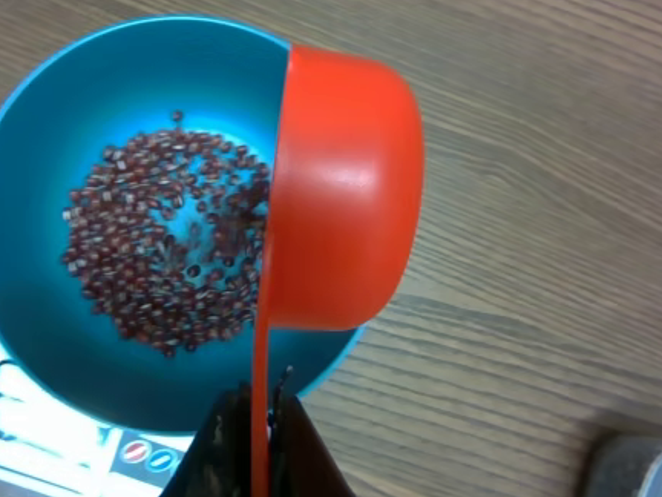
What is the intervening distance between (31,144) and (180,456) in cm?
17.4

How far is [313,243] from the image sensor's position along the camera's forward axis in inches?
3.76

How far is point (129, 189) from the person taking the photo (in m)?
0.238

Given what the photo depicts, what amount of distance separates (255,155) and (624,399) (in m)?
0.276

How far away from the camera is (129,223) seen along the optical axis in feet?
0.779

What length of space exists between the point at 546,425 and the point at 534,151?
0.173 metres

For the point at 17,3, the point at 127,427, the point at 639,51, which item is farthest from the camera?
the point at 639,51

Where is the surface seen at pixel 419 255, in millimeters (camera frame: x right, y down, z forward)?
(53, 4, 317)

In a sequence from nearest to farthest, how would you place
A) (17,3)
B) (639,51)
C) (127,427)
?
(127,427), (17,3), (639,51)

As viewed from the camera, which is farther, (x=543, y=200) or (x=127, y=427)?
(x=543, y=200)

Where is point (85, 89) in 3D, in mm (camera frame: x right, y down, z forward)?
(-107, -69, 203)

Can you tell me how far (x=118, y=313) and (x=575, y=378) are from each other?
0.910 ft

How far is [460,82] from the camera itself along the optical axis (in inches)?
13.09

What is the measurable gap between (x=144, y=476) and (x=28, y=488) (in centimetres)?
7.0

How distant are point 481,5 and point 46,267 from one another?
12.34 inches

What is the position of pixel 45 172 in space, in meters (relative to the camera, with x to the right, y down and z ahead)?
(-0.132, -0.035, 0.214)

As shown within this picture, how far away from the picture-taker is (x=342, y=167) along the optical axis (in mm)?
94

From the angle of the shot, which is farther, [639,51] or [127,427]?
[639,51]

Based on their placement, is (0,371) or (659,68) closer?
(0,371)

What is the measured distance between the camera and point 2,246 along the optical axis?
19.0 cm

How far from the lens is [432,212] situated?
0.321m

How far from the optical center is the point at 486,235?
327mm

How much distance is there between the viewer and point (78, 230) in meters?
0.231
